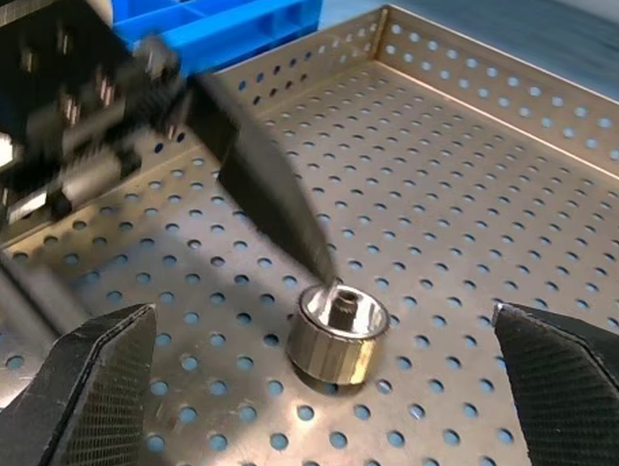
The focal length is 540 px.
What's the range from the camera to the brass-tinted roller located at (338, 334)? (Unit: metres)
0.191 m
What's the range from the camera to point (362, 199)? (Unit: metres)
0.293 m
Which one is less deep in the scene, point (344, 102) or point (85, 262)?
point (85, 262)
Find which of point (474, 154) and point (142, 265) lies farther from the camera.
point (474, 154)
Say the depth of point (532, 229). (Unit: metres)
0.300 m
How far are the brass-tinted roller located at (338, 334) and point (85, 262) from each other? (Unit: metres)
0.116 m
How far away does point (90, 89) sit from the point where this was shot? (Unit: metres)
0.140 m
